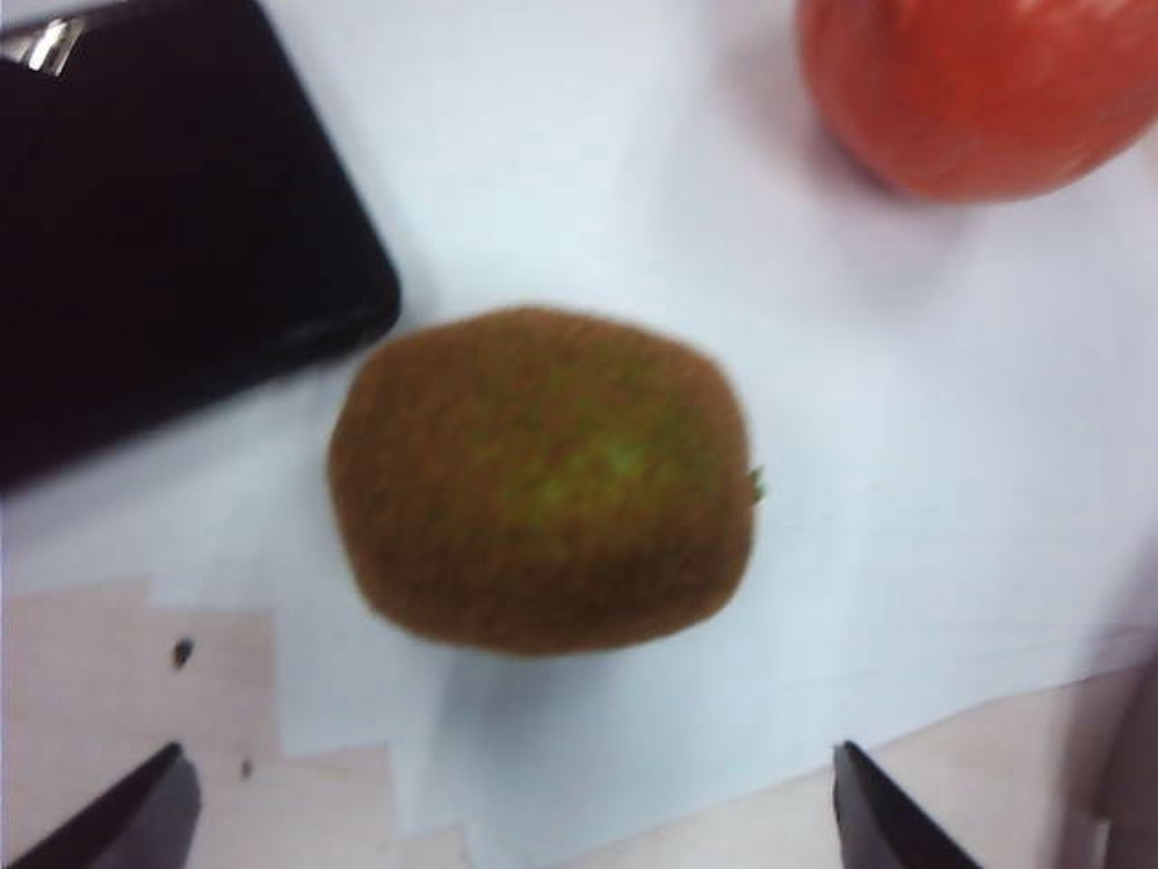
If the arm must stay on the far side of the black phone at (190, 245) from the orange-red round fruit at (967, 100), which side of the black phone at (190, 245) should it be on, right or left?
Left.

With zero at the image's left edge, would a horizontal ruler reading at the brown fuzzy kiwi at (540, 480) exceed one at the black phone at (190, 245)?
Yes.

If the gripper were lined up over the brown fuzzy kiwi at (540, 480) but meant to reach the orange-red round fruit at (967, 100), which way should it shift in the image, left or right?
Right.

